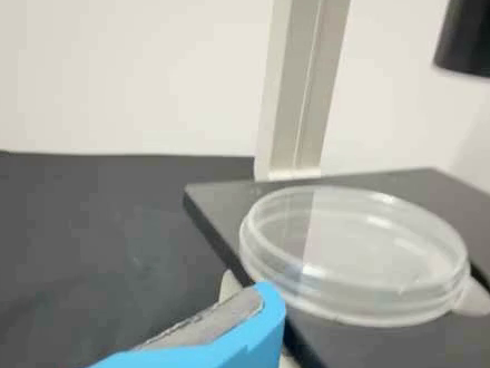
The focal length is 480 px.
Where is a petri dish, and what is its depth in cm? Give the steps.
Pixel: (355, 257)
Opposite edges: (240, 233), (468, 279)
Size in the image = √((468 − 240)² + (279 − 233)²) = 233 px
Actual size ≈ 9.7 cm
Depth = focal length × actual size ÷ size in the image = 480 × 9.7 ÷ 233 = 20.0 cm
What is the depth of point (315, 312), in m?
0.18
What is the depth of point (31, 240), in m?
0.64
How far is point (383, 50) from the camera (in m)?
0.84
